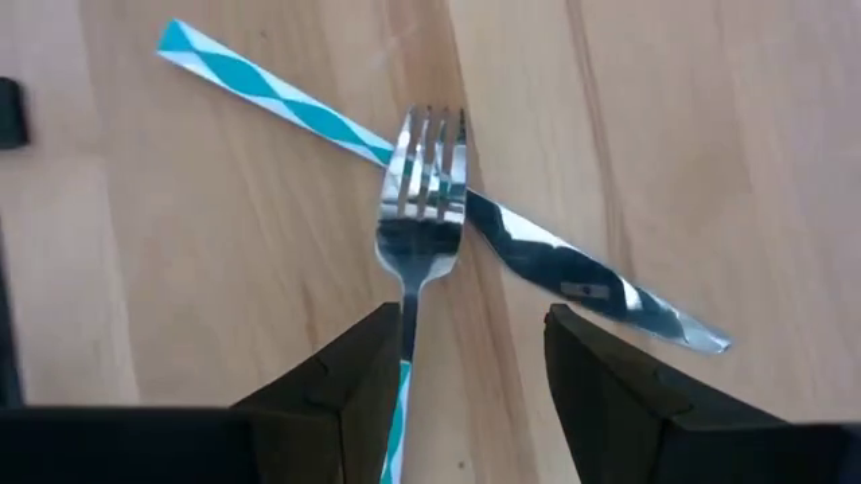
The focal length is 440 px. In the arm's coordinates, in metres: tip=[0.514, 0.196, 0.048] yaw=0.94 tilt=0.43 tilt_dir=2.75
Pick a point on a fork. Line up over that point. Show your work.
Fork: at (423, 196)
Where the gripper would land: (476, 304)
Error right in the image ≈ -0.016 m
Error up in the image ≈ 0.034 m
Image right, in the arm's axes = (cos(yaw), sin(yaw)) = (cos(0.94), sin(0.94)) = (0.590, 0.808)
Image up, in the arm's axes = (-sin(yaw), cos(yaw)) = (-0.808, 0.590)
Move = error right × image right + error up × image up = -0.016 × (0.590, 0.808) + 0.034 × (-0.808, 0.590) = (-0.037, 0.007) m
New position = tip + move = (0.514, 0.196) + (-0.037, 0.007) = (0.477, 0.203) m
Distance to move = √((-0.037)² + 0.007²) = 0.038 m
Lined up before moving (within 0.02 m)? 0.038 ≥ 0.02, so no
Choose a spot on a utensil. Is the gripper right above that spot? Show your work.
Utensil: at (540, 256)
Where the gripper would land: (476, 304)
Error right in the image ≈ 0.021 m
Error up in the image ≈ 0.017 m
Image right, in the arm's axes = (cos(yaw), sin(yaw)) = (cos(0.94), sin(0.94)) = (0.590, 0.808)
Image up, in the arm's axes = (-sin(yaw), cos(yaw)) = (-0.808, 0.590)
Move = error right × image right + error up × image up = 0.021 × (0.590, 0.808) + 0.017 × (-0.808, 0.590) = (-0.001, 0.027) m
New position = tip + move = (0.514, 0.196) + (-0.001, 0.027) = (0.513, 0.223) m
Distance to move = √((-0.001)² + 0.027²) = 0.027 m
Lined up (within 0.02 m)? 0.027 ≥ 0.02, so no
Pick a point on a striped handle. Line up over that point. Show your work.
Striped handle: at (190, 49)
Where the gripper would land: (476, 304)
Error right in the image ≈ -0.099 m
Error up in the image ≈ 0.088 m
Image right, in the arm's axes = (cos(yaw), sin(yaw)) = (cos(0.94), sin(0.94)) = (0.590, 0.808)
Image up, in the arm's axes = (-sin(yaw), cos(yaw)) = (-0.808, 0.590)
Move = error right × image right + error up × image up = -0.099 × (0.590, 0.808) + 0.088 × (-0.808, 0.590) = (-0.130, -0.028) m
New position = tip + move = (0.514, 0.196) + (-0.130, -0.028) = (0.384, 0.168) m
Distance to move = √((-0.130)² + (-0.028)²) = 0.133 m
Lined up before moving (within 0.02 m)? 0.133 ≥ 0.02, so no
